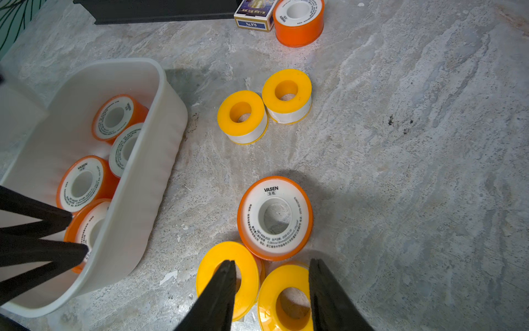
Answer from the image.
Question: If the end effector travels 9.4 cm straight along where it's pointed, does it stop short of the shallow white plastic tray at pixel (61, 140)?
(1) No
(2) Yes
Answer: 2

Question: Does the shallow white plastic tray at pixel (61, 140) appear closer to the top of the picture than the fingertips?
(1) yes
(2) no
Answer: 1

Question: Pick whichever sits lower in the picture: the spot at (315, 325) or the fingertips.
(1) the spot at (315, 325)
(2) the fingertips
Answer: 1

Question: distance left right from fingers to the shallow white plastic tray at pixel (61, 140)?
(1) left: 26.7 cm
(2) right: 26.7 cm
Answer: 1

